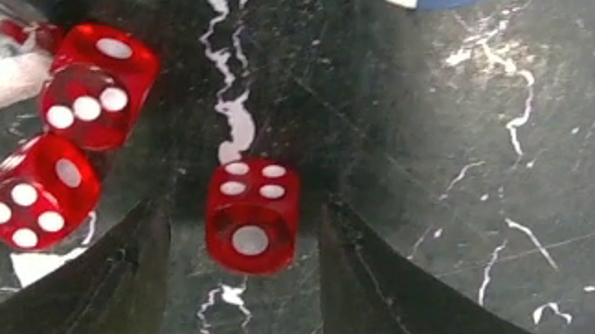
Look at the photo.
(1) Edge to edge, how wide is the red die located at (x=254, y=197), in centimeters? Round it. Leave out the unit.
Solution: 2
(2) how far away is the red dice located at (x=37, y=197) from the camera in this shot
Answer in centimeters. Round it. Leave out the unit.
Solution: 14
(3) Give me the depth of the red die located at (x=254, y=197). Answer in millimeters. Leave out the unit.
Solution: 138
